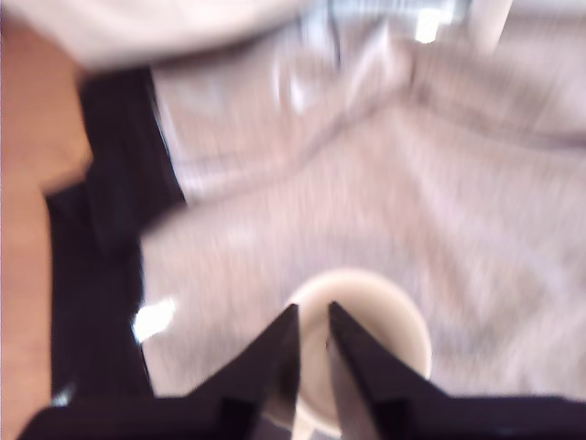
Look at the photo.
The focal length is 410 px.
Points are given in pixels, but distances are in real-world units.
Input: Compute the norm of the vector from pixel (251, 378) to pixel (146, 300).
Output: 29.8 cm.
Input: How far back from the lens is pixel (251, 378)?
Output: 8.6 cm.
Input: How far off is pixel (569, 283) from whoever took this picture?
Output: 34.6 cm.
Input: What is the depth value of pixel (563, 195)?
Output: 37.8 cm.
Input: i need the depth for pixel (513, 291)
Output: 34.5 cm.
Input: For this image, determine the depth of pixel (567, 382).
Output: 30.0 cm.
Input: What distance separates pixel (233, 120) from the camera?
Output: 43.5 cm.
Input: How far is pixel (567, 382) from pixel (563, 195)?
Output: 16.7 cm.
